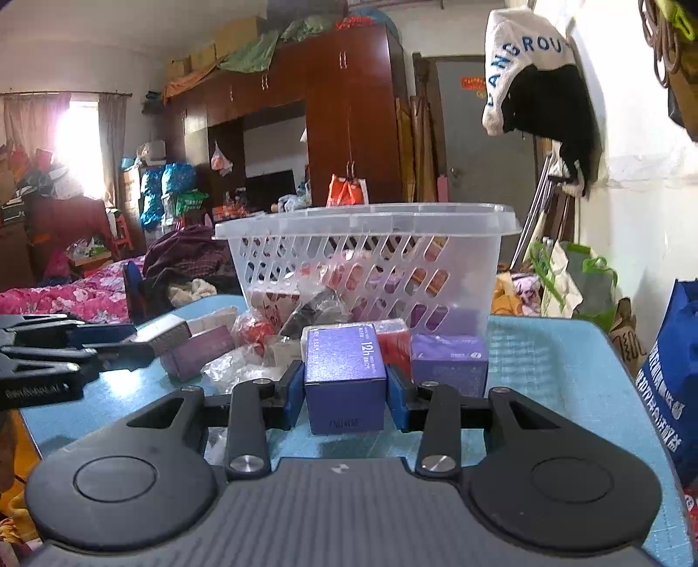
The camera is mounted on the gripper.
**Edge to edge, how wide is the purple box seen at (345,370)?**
~3.2 centimeters

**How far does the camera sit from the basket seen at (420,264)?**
~21.8 centimeters

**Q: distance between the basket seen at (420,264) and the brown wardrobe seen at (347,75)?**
~257.3 centimeters

